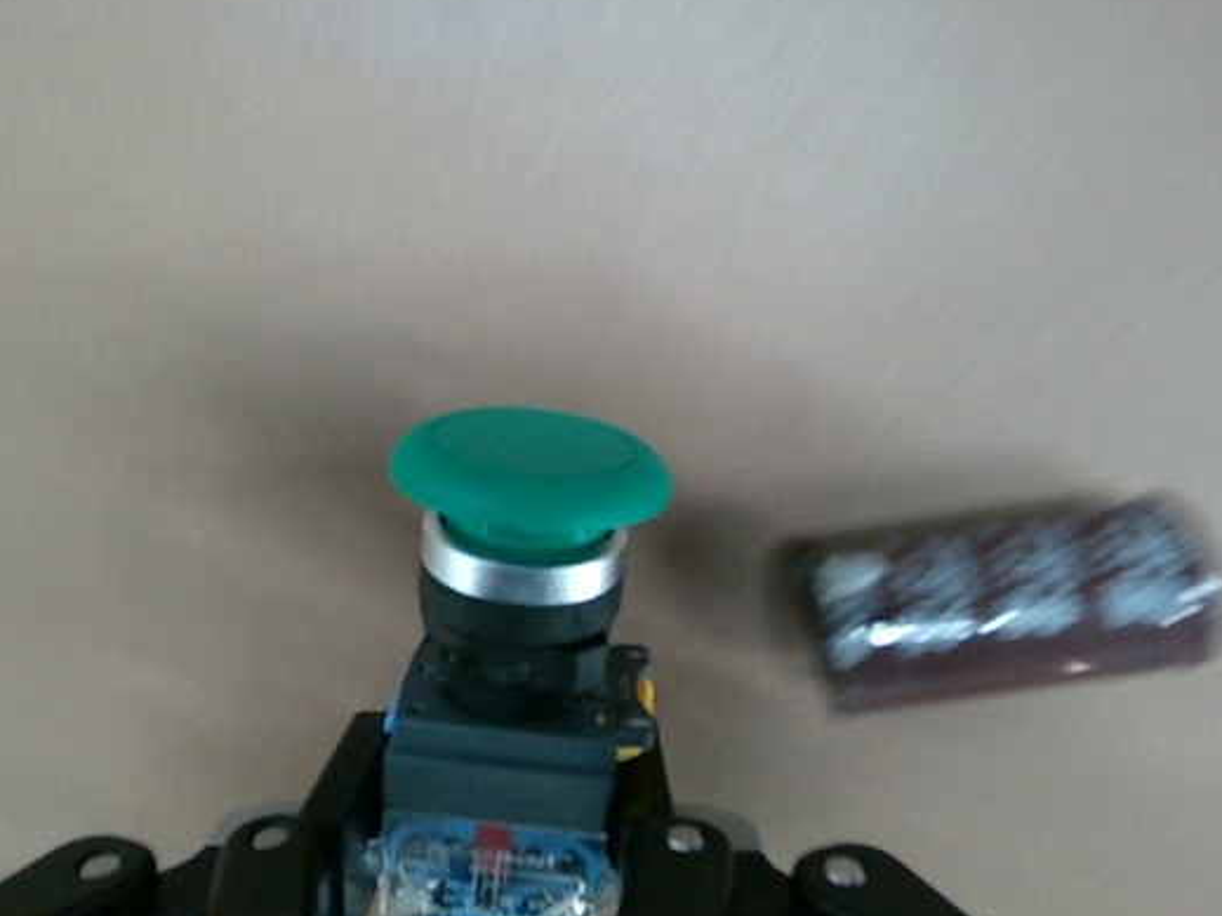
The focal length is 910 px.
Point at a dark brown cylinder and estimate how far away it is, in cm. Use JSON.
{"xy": [1011, 596], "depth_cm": 14.1}
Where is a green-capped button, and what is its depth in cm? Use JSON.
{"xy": [528, 467], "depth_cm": 12.3}
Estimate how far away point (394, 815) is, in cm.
13.1
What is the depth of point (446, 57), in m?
0.154
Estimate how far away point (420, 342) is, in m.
0.164
